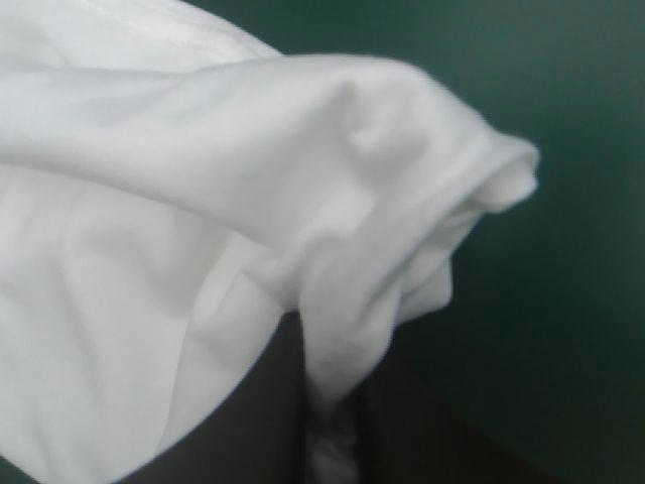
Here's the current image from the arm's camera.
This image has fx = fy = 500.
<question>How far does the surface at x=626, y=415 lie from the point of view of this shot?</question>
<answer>10.2 centimeters.</answer>
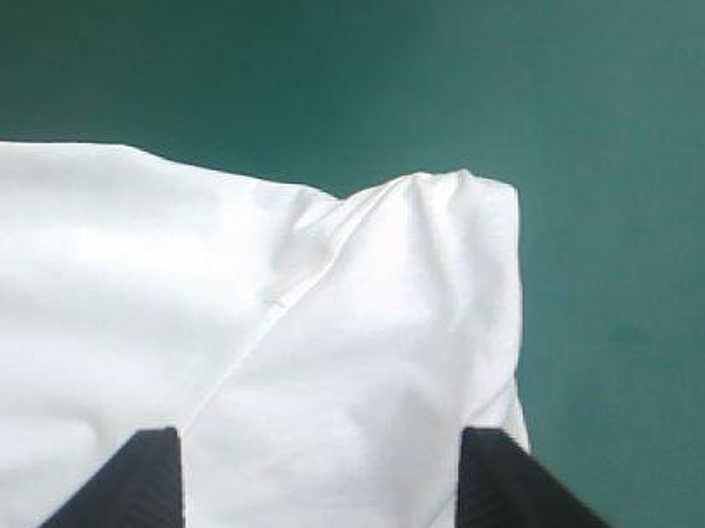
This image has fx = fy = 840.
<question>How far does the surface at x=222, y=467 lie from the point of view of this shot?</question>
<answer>32.5 centimeters.</answer>
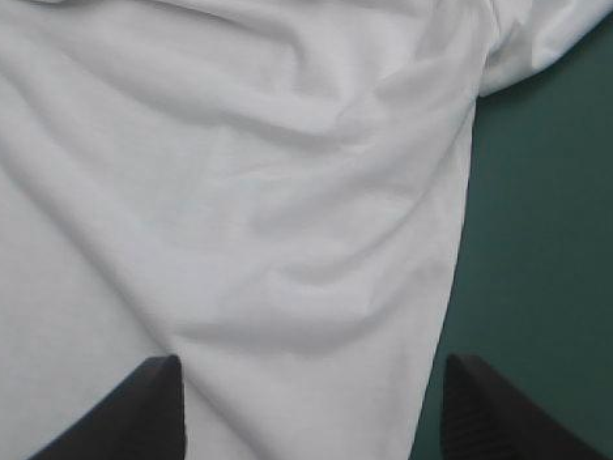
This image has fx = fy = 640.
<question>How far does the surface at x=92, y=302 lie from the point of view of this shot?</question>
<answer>32.8 centimeters.</answer>
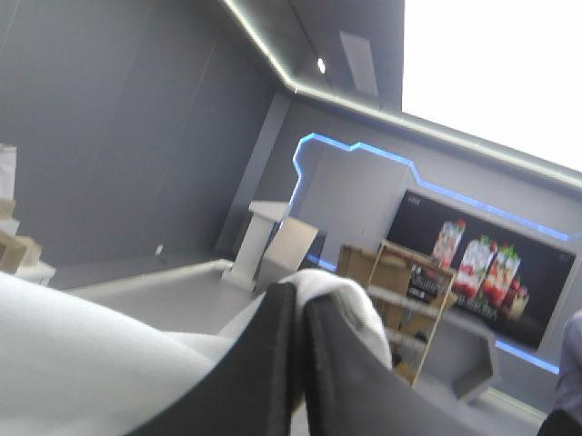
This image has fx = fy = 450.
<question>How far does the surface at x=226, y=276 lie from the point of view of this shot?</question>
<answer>647.6 centimeters.</answer>
